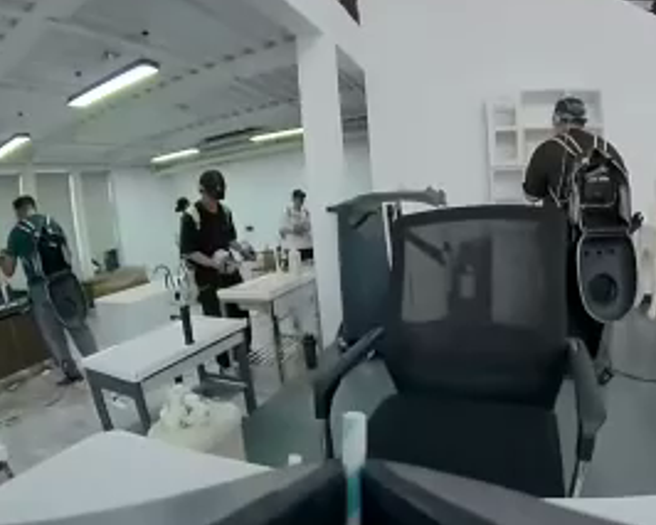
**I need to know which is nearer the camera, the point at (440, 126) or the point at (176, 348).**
the point at (176, 348)

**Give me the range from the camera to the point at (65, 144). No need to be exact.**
approximately 5.2m

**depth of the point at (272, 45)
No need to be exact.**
approximately 3.4m

